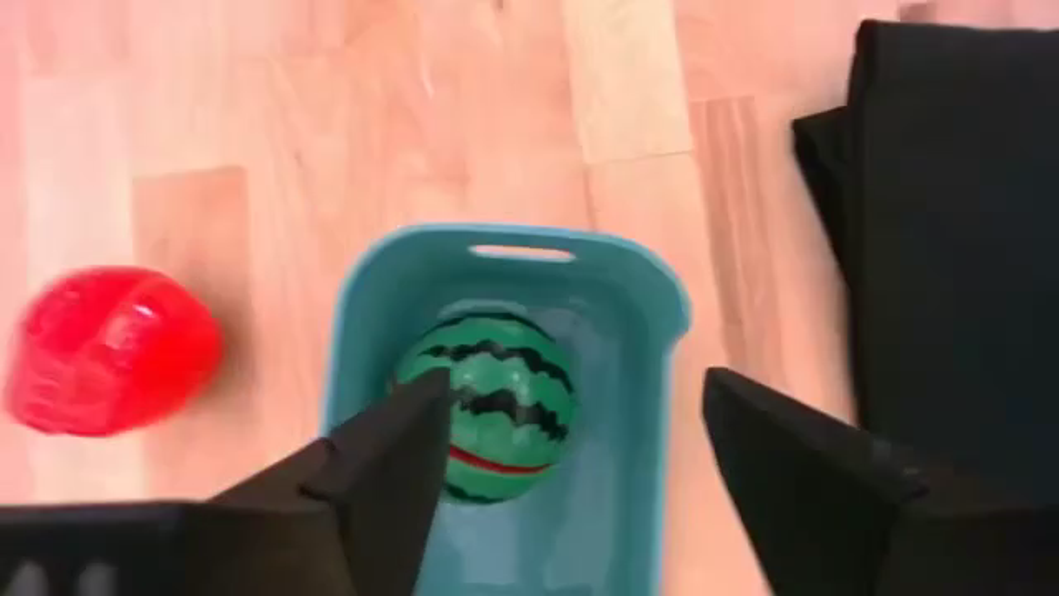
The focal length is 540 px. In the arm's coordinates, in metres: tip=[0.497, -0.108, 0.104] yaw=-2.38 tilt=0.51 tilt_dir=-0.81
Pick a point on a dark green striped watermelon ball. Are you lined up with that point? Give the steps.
Dark green striped watermelon ball: at (482, 406)
Going straight down, the gripper lands at: (567, 394)
Error right in the image ≈ -0.025 m
Error up in the image ≈ -0.004 m
Image right, in the arm's axes = (cos(yaw), sin(yaw)) = (cos(-2.38), sin(-2.38)) = (-0.724, -0.690)
Image up, in the arm's axes = (-sin(yaw), cos(yaw)) = (0.690, -0.724)
Move = error right · image right + error up · image up = -0.025 · (-0.724, -0.690) + (-0.004) · (0.690, -0.724) = (0.015, 0.020) m
Goal = tip + move = (0.497, -0.108) + (0.015, 0.020) = (0.512, -0.088) m
Length of the move = √(0.015² + 0.020²) = 0.025 m
Lined up (within 0.02 m)? 0.025 ≥ 0.02, so no
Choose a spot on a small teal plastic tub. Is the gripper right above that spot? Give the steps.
Small teal plastic tub: at (637, 290)
Going straight down, the gripper lands at: (567, 394)
Error right in the image ≈ 0.024 m
Error up in the image ≈ 0.032 m
Image right, in the arm's axes = (cos(yaw), sin(yaw)) = (cos(-2.38), sin(-2.38)) = (-0.724, -0.690)
Image up, in the arm's axes = (-sin(yaw), cos(yaw)) = (0.690, -0.724)
Move = error right · image right + error up · image up = 0.024 · (-0.724, -0.690) + 0.032 · (0.690, -0.724) = (0.005, -0.040) m
Goal = tip + move = (0.497, -0.108) + (0.005, -0.040) = (0.502, -0.148) m
Length of the move = √(0.005² + (-0.040)²) = 0.040 m
Lined up (within 0.02 m)? 0.040 ≥ 0.02, so no
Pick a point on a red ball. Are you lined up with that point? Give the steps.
Red ball: at (110, 346)
Going straight down, the gripper lands at: (567, 394)
Error right in the image ≈ -0.141 m
Error up in the image ≈ 0.014 m
Image right, in the arm's axes = (cos(yaw), sin(yaw)) = (cos(-2.38), sin(-2.38)) = (-0.724, -0.690)
Image up, in the arm's axes = (-sin(yaw), cos(yaw)) = (0.690, -0.724)
Move = error right · image right + error up · image up = -0.141 · (-0.724, -0.690) + 0.014 · (0.690, -0.724) = (0.112, 0.087) m
Goal = tip + move = (0.497, -0.108) + (0.112, 0.087) = (0.609, -0.021) m
Length of the move = √(0.112² + 0.087²) = 0.142 m
Lined up (within 0.02 m)? 0.142 ≥ 0.02, so no
